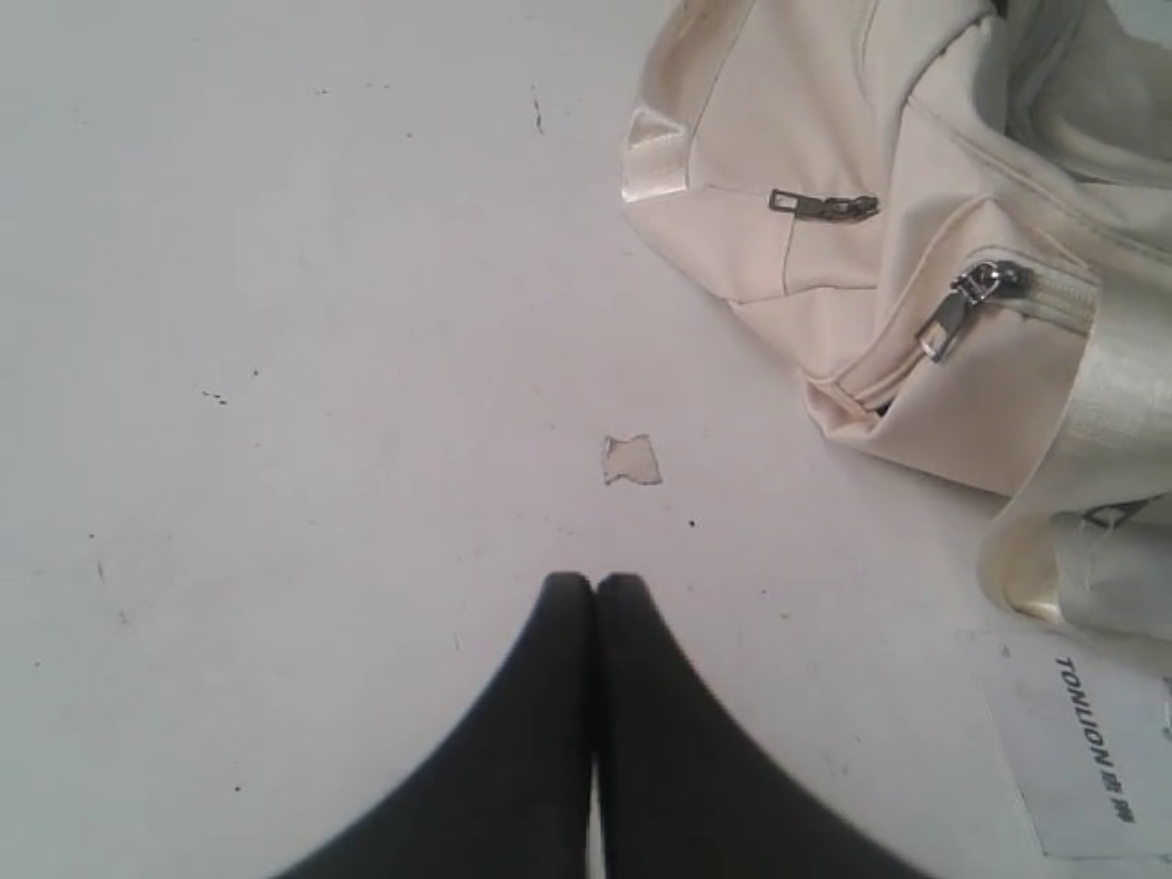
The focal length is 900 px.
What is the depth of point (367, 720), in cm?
24.0
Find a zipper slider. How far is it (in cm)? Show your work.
Position in the image: (991, 279)
Opposite edges: (919, 344), (1015, 264)
Span in the image = √((1015 - 919)² + (344 - 264)²) = 125 px
Actual span ≈ 3.4 cm
Depth = focal length × actual span / span in the image = 900 × 3.4 / 125 = 24.5 cm
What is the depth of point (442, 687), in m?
0.250
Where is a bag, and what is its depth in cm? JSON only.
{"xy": [918, 187], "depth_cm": 26.7}
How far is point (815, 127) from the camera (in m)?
0.389
